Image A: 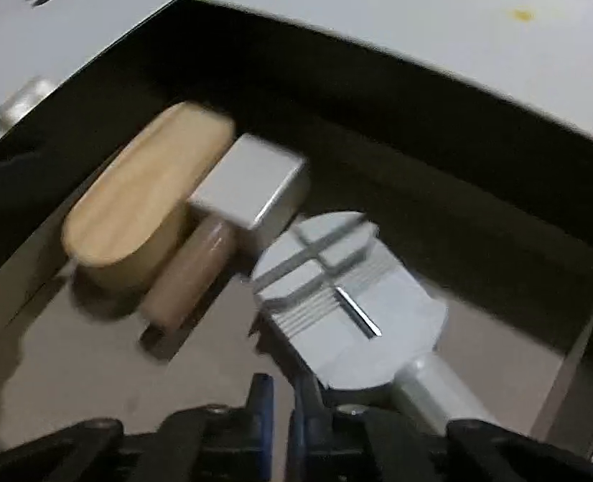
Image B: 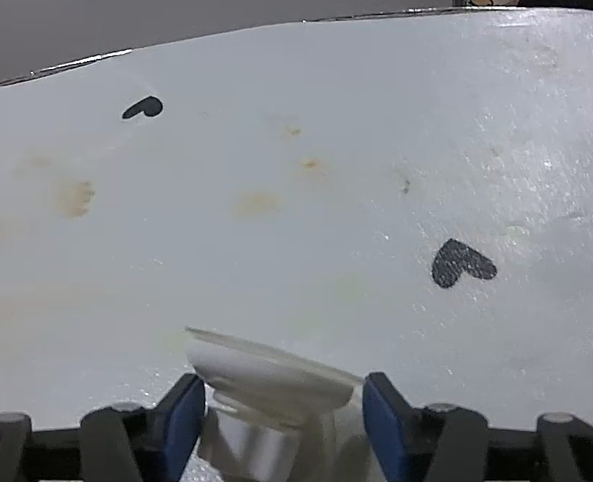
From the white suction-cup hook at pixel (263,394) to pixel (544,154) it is 7.9 in.
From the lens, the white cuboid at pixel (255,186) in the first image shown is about 7.7 in away.
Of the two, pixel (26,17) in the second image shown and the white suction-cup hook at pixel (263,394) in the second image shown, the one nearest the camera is the white suction-cup hook at pixel (263,394) in the second image shown.
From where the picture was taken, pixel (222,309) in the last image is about 8.0 in away.
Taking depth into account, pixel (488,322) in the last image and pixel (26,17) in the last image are 40.5 in apart.
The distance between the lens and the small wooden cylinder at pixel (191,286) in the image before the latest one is 7.1 in.
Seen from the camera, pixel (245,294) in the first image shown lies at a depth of 7.6 in.
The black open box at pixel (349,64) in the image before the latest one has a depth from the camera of 7.0 in.
